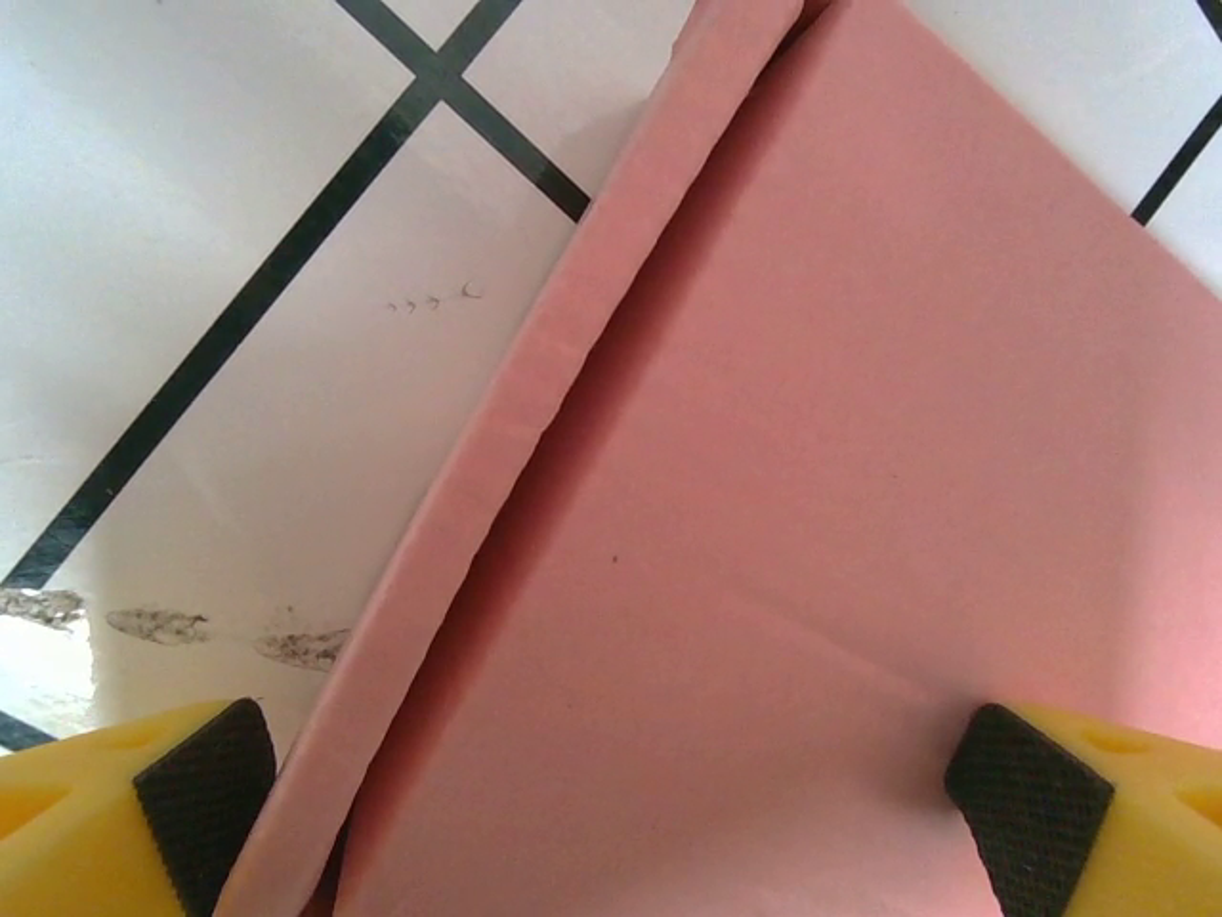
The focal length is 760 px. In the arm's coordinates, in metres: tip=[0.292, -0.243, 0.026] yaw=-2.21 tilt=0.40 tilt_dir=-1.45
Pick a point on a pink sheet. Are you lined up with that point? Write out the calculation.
Pink sheet: at (875, 469)
Spot straight below the gripper: (618, 738)
Gap right in the image ≈ 0.038 m
Gap up in the image ≈ 0.032 m
Image right, in the arm's axes = (cos(yaw), sin(yaw)) = (cos(-2.21), sin(-2.21)) = (-0.597, -0.803)
Image up, in the arm's axes = (-sin(yaw), cos(yaw)) = (0.803, -0.597)
Move = gap right * image right + gap up * image up = 0.038 * (-0.597, -0.803) + 0.032 * (0.803, -0.597) = (0.003, -0.050) m
Goal = tip + move = (0.292, -0.243) + (0.003, -0.050) = (0.295, -0.293) m
Length of the move = sqrt(0.003^2 + (-0.050)^2) = 0.050 m
Lined up (within 0.02 m)? 0.050 >= 0.02, so no
